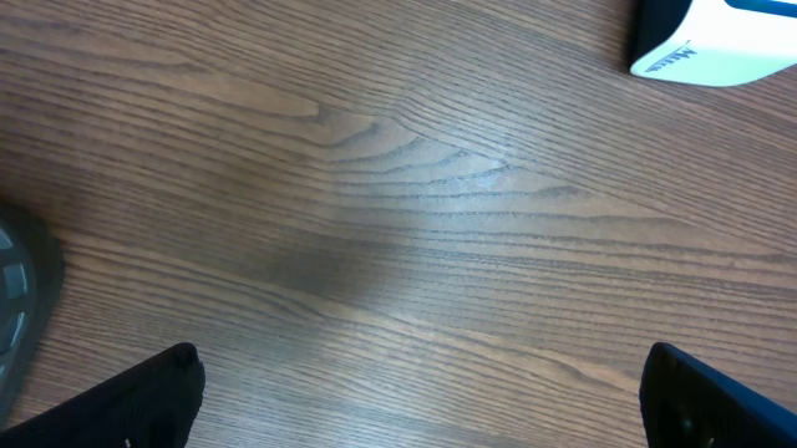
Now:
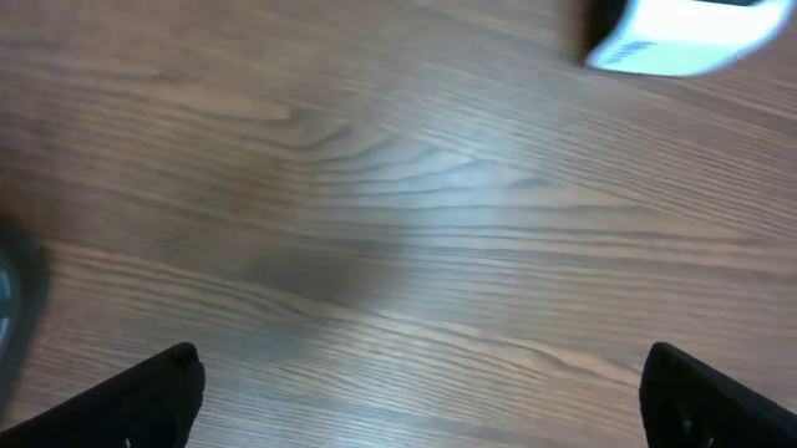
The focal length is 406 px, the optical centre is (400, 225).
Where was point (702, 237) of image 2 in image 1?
[731, 252]
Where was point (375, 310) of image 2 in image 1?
[393, 314]
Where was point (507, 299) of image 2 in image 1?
[529, 308]
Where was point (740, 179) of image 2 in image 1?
[773, 195]
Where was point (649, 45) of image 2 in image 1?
[690, 54]
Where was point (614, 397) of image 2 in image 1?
[631, 410]
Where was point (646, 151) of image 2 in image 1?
[679, 162]
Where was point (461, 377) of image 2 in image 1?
[479, 385]
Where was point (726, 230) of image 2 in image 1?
[755, 246]
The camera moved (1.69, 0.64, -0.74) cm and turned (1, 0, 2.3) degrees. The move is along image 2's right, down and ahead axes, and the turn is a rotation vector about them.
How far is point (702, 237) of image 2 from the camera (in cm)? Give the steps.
Match in image 1: (731, 252)
Lens distortion: small
Corrected for the turn = (731, 252) rotated by (-1, 0, -2.3) degrees = (732, 246)
Parallax in x = 732 - 702 = 30 px
Pixels from centre = 732 - 400 = 332 px
Depth = (focal length · move right - pixels from centre · move ahead) / parallax = (406 · 1.69 - 332 · (-0.74)) / 30 = (686.14 - (-245.68)) / 30 = 931.82 / 30 = 31.1 cm
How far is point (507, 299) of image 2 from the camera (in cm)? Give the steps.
Match in image 1: (529, 308)
Lens distortion: small
Corrected for the turn = (529, 308) rotated by (-1, 0, -2.3) degrees = (533, 310)
Parallax in x = 533 - 507 = 26 px
Pixels from centre = 533 - 400 = 133 px
Depth = (focal length · move right - pixels from centre · move ahead) / parallax = (406 · 1.69 - 133 · (-0.74)) / 26 = (686.14 - (-98.42)) / 26 = 784.56 / 26 = 30.2 cm
